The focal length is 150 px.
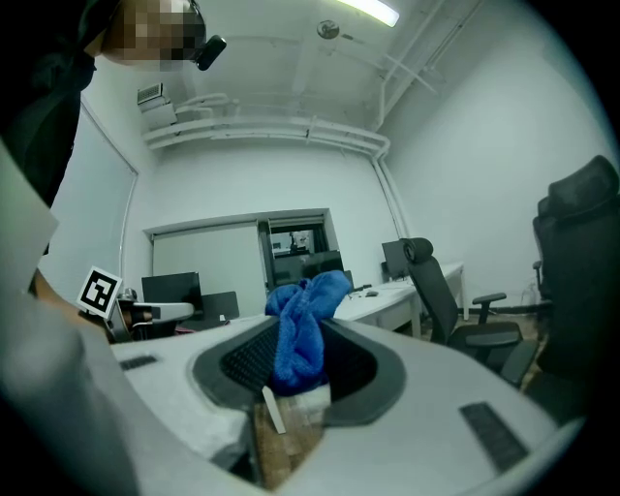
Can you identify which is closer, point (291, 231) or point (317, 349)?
point (317, 349)

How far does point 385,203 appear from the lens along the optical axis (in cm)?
200.2

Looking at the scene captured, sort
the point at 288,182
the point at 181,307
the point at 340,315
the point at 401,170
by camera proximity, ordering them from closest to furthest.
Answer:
1. the point at 181,307
2. the point at 340,315
3. the point at 288,182
4. the point at 401,170

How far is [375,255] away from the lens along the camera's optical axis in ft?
5.676

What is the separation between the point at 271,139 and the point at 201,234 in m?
1.587

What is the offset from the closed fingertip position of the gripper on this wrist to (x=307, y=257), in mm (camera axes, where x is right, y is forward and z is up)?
(40, 1126, -31)

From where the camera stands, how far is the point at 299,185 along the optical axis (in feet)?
5.522

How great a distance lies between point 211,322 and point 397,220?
8.305 ft

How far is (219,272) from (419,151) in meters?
3.050

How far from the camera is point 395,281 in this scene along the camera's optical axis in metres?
1.500

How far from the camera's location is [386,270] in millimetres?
1578

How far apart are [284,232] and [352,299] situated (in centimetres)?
109.7

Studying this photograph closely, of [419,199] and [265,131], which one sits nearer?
[265,131]

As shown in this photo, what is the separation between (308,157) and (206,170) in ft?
4.365

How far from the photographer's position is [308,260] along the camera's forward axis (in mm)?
1229

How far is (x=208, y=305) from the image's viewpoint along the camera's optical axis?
111.7 cm

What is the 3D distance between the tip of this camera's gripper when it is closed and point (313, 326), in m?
0.018

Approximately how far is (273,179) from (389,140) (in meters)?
1.904

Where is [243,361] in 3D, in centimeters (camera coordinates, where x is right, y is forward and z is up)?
(-3.1, 6.1, -5.9)

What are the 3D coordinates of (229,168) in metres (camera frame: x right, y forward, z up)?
(-0.893, 1.524, 0.953)

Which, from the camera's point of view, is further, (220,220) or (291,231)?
(291,231)

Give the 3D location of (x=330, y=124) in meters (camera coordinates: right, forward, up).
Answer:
(0.342, 1.501, 1.540)

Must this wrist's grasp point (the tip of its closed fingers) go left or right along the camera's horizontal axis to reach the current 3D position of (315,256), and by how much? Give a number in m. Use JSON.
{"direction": "right", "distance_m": 0.108}

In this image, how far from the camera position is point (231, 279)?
1.395 meters

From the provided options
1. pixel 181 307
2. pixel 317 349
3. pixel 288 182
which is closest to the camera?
pixel 317 349

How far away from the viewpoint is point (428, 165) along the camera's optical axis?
151.3 centimetres

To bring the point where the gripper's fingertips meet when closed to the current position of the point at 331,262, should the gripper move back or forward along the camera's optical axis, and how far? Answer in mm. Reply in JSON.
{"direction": "forward", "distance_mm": 1172}
